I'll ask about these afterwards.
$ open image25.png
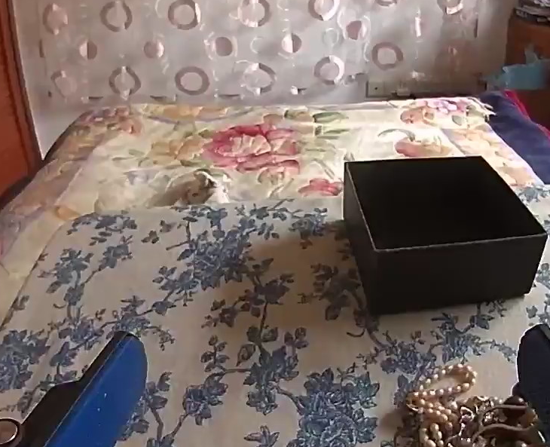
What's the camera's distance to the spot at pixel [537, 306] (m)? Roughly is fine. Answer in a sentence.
The distance from the camera to the spot at pixel [537, 306] is 0.3 m.
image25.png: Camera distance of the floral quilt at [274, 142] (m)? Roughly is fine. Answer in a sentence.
The camera sees the floral quilt at [274, 142] at a depth of 1.3 m.
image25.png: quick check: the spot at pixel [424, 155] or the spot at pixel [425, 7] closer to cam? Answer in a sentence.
Between the spot at pixel [424, 155] and the spot at pixel [425, 7], the one closer to the camera is the spot at pixel [424, 155].
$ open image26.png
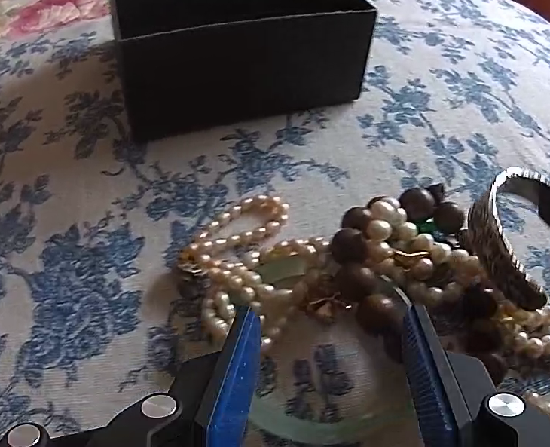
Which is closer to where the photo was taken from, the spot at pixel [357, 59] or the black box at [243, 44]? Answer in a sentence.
In the depth comparison of the spot at pixel [357, 59] and the black box at [243, 44], the closer one is the black box at [243, 44].
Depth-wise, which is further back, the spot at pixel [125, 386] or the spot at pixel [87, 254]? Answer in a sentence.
Measured from the camera, the farther of the spot at pixel [125, 386] and the spot at pixel [87, 254] is the spot at pixel [87, 254].
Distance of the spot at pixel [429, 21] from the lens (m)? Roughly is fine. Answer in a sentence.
The distance between the lens and the spot at pixel [429, 21] is 0.3 m.
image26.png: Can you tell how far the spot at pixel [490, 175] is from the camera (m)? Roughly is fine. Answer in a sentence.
The distance between the lens and the spot at pixel [490, 175] is 0.2 m.
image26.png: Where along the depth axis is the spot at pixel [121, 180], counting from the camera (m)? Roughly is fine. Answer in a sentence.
The z-distance from the camera to the spot at pixel [121, 180] is 0.2 m.
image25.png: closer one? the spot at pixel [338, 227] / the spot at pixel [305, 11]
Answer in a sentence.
Of the spot at pixel [338, 227] and the spot at pixel [305, 11], the one in front from the camera's view is the spot at pixel [338, 227].
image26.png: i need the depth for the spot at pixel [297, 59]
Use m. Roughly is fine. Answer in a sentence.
The distance between the camera and the spot at pixel [297, 59] comes out to 0.2 m.
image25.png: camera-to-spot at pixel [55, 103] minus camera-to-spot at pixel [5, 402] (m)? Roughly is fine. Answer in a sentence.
The depth of the spot at pixel [55, 103] exceeds that of the spot at pixel [5, 402] by 1.8 m.
